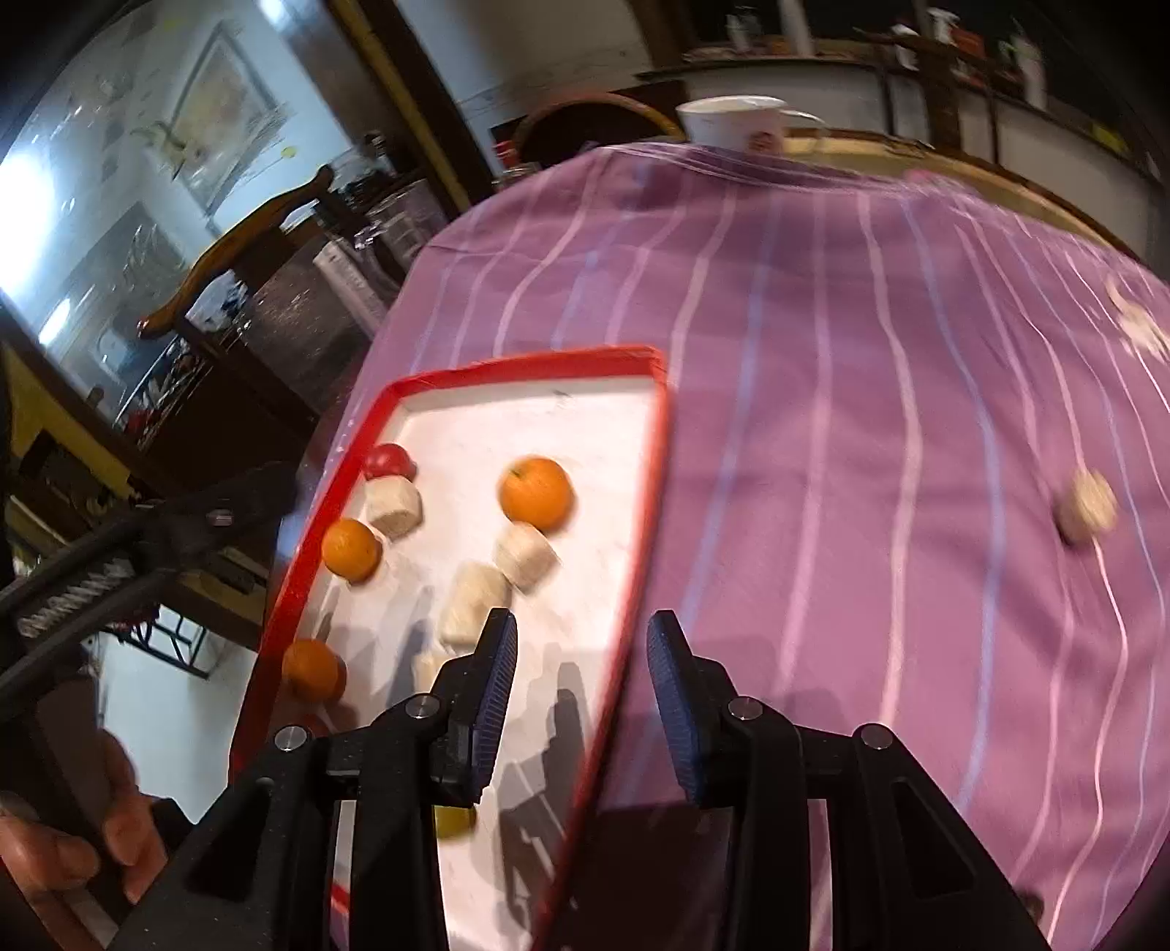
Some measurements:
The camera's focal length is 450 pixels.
1. I'm about to grab the small orange at 534,486. How wide is it in m? Tell me briefly.
Maybe 0.034m.
2. Which is nearer to the camera, would you say: the red-rimmed white tray at 594,410 or the small orange at 534,486? Tell me briefly.
Pretty sure it's the small orange.
3. Distance, the small orange at 534,486 to the red-rimmed white tray at 594,410 in m? Tell me briefly.
I'd say 0.073m.
